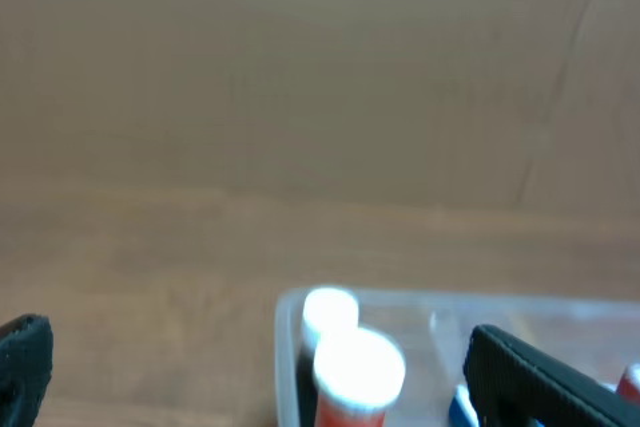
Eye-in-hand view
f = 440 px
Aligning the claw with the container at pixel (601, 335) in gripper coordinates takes 315 mm right and 223 mm down.
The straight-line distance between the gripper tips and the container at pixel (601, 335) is 446 mm.
